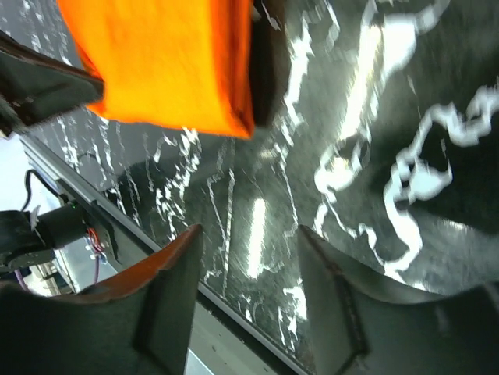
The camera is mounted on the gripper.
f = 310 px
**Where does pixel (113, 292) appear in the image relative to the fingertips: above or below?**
below

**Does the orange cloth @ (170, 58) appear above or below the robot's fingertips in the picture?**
above

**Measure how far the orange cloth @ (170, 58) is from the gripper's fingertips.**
110 mm

